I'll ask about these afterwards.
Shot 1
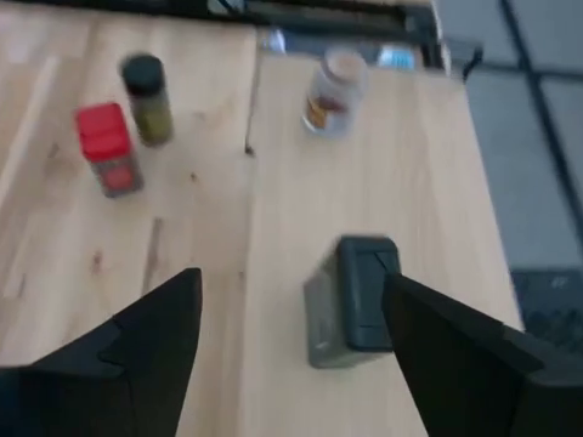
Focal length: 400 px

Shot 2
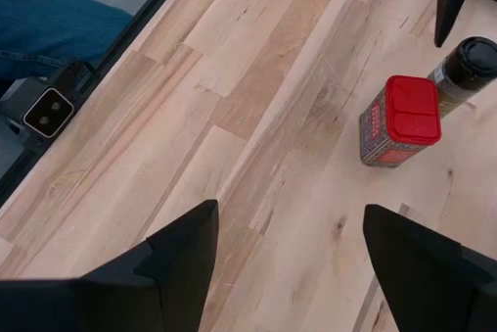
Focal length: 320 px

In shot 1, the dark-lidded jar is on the left.
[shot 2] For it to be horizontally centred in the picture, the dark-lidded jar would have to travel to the left.
